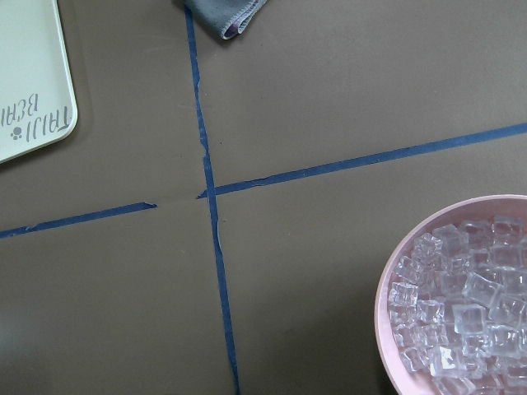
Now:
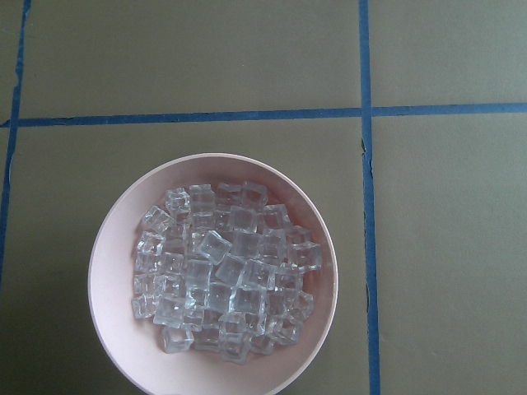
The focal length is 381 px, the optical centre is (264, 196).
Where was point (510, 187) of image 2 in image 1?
out of view
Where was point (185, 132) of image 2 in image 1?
[389, 171]
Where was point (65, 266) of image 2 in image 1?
[295, 324]
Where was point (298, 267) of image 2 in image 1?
out of view
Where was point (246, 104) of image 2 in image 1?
[450, 130]
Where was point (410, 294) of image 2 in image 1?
out of view
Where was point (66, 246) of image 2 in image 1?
[292, 304]
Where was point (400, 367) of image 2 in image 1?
out of view
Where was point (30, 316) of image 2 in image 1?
[271, 378]
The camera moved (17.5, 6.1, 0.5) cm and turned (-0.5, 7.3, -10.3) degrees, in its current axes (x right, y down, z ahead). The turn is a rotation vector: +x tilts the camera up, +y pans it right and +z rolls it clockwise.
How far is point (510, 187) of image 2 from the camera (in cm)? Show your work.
Same point in image 1: out of view, so can't triangulate
Estimated depth ≈ 38.4 cm
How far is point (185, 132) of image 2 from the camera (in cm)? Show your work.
Same point in image 1: (389, 171)
Lens distortion: small
Corrected for the turn = (389, 171) rotated by (0.5, -7.3, 10.3) degrees = (340, 186)
Parallax in x = 340 − 185 = 155 px
Pixels from centre = 340 − 264 = 76 px
Depth = (focal length × move right − pixels from centre × move ahead) ÷ parallax = (381 × 17.5 − 76 × 0.5) ÷ 155 = (6667.5 − 38) ÷ 155 = 6629.5 ÷ 155 = 42.8 cm
